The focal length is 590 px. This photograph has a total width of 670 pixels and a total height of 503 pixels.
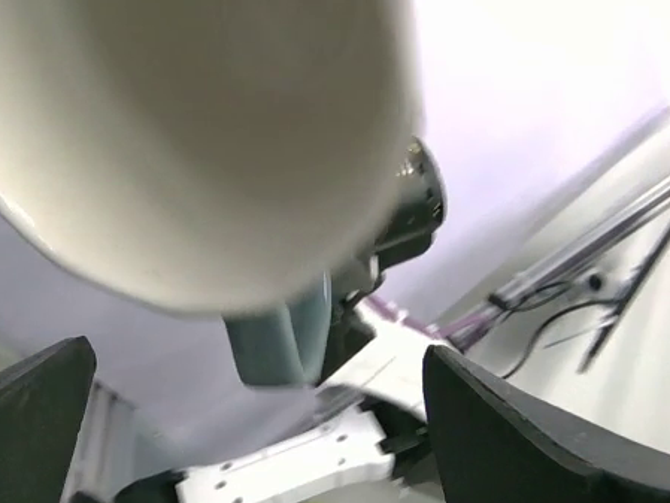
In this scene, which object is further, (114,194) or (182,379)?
(182,379)

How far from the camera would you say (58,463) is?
0.121 m

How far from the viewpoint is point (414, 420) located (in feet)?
1.740

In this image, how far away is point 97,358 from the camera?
2.487 ft

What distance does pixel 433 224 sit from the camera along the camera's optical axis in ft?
1.133

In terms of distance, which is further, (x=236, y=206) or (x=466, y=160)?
(x=466, y=160)

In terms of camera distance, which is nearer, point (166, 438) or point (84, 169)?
point (84, 169)

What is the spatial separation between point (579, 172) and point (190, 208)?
2.818 feet

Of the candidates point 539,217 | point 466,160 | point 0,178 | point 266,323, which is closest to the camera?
point 0,178

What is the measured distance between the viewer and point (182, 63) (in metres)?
0.109

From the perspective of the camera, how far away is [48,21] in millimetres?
98

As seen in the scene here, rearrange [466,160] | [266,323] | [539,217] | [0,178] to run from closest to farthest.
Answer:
[0,178], [266,323], [466,160], [539,217]

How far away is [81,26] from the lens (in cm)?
10.1

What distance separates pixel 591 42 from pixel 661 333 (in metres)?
0.549

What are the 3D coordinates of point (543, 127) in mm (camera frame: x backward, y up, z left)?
(-820, 165, -278)

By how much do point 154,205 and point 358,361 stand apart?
0.319m

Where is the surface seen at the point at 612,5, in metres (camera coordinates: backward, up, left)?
(-0.771, 0.303, -0.341)

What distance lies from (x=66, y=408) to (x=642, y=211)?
0.825 meters

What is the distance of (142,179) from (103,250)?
0.74 inches

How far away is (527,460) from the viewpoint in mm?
86

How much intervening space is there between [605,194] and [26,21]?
92.9 cm

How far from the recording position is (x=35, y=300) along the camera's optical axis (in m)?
0.699

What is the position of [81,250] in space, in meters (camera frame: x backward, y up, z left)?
(-0.093, 0.000, 0.042)
